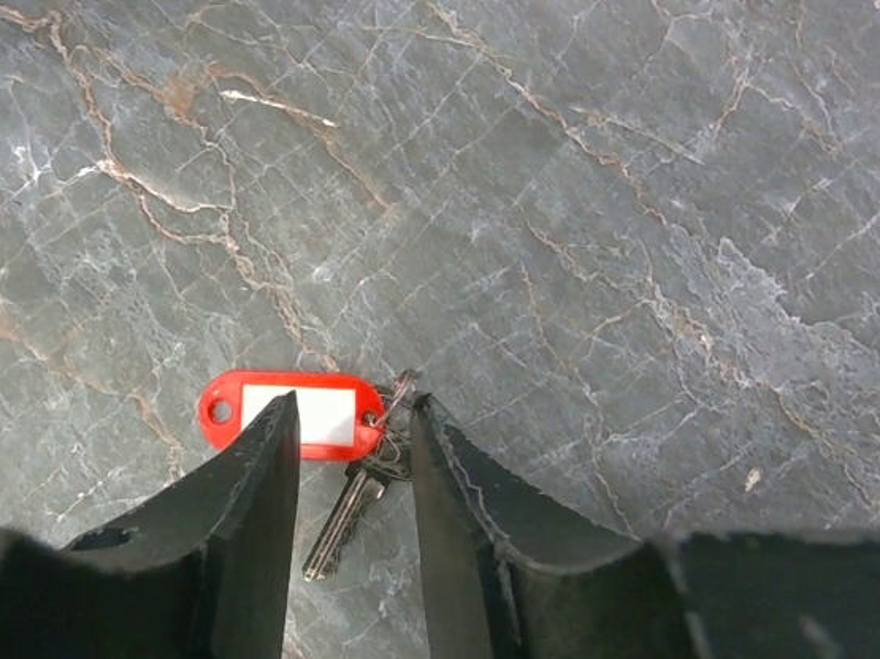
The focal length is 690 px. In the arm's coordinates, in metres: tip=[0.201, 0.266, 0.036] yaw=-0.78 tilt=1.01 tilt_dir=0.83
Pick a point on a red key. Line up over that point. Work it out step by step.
Red key: pixel (338, 399)
Where the gripper would land: (361, 409)
Offset right in the picture ≈ -0.006 m
Offset up in the picture ≈ 0.003 m
Picture right, in the arm's axes = (cos(yaw), sin(yaw)) = (cos(-0.78), sin(-0.78)) = (0.711, -0.703)
Picture up, in the arm's axes = (-sin(yaw), cos(yaw)) = (0.703, 0.711)
Move = offset right × picture right + offset up × picture up = -0.006 × (0.711, -0.703) + 0.003 × (0.703, 0.711) = (-0.002, 0.006) m
Goal = tip + move = (0.201, 0.266) + (-0.002, 0.006) = (0.199, 0.272) m
Length of the move = √((-0.002)² + 0.006²) = 0.006 m
Already lined up (within 0.02 m)? 0.006 < 0.02, so yes
